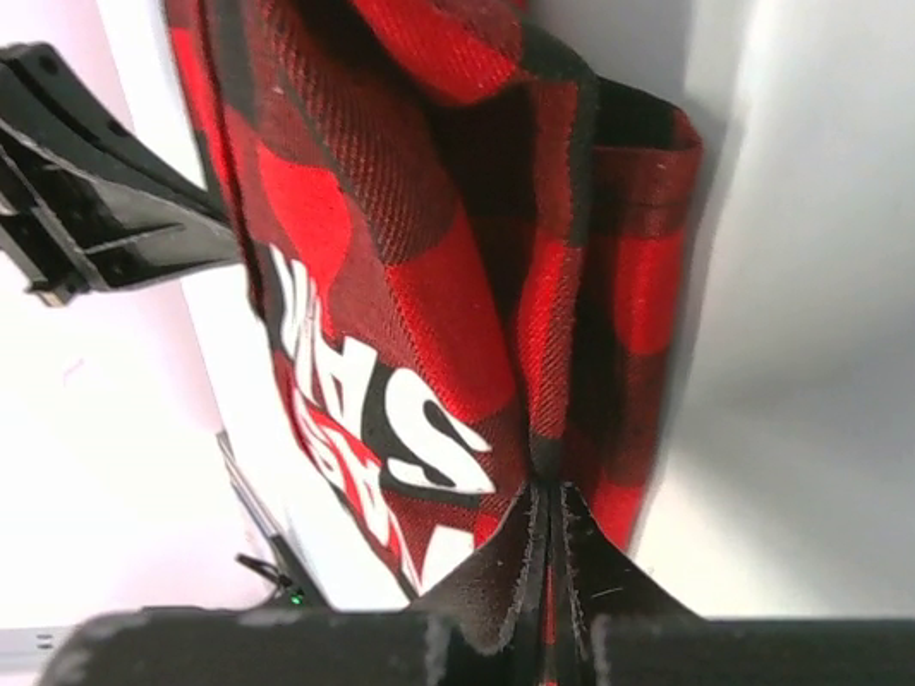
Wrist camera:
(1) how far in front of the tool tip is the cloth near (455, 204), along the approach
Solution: About 1.2 in
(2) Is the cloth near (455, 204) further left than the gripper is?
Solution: Yes
